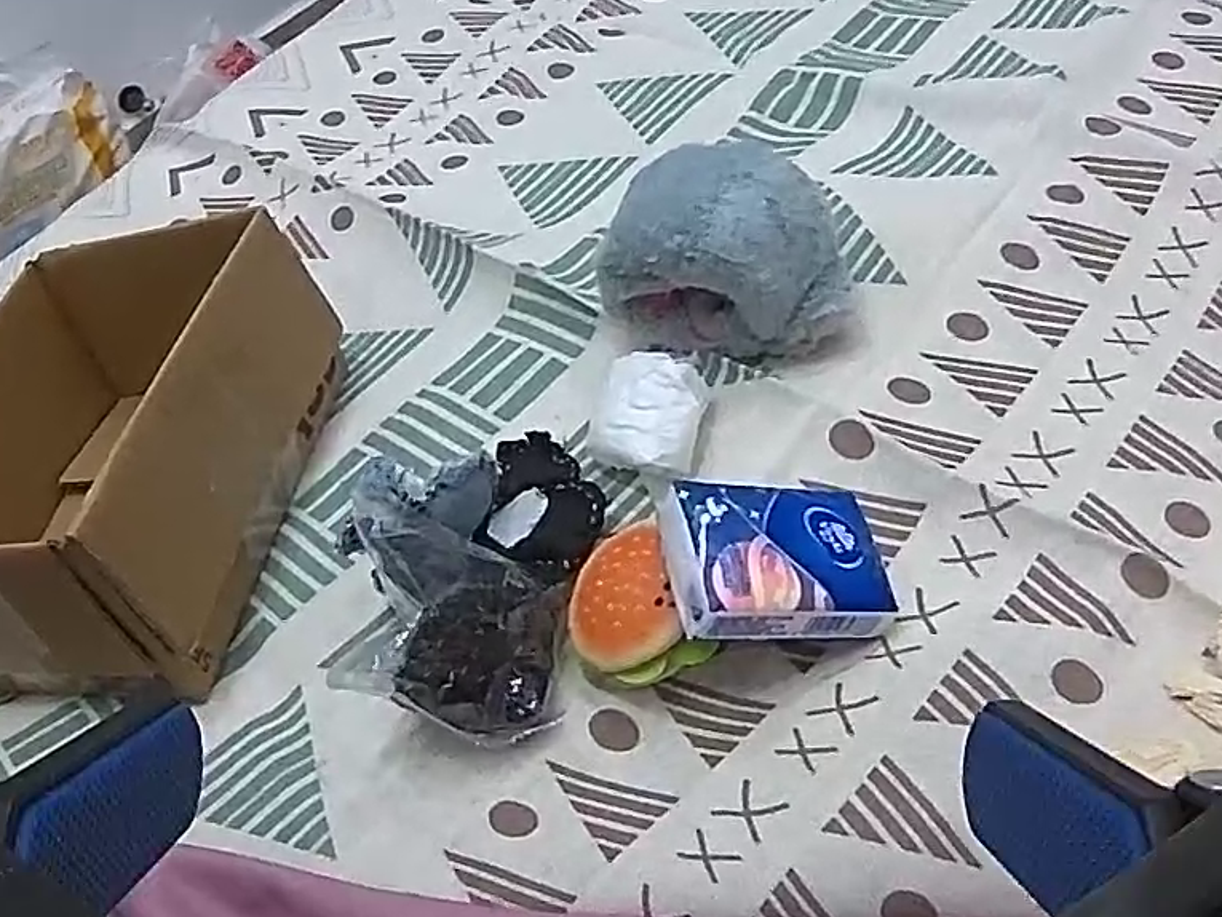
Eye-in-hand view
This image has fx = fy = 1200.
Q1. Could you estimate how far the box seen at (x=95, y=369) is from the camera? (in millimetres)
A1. Its depth is about 587 mm.

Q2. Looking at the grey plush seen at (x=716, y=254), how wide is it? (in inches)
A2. Roughly 3.7 in.

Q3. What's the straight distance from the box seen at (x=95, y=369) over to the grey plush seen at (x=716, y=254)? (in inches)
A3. approx 13.5 in

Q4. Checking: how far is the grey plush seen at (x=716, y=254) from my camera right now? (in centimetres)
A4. 43.1 cm, roughly.

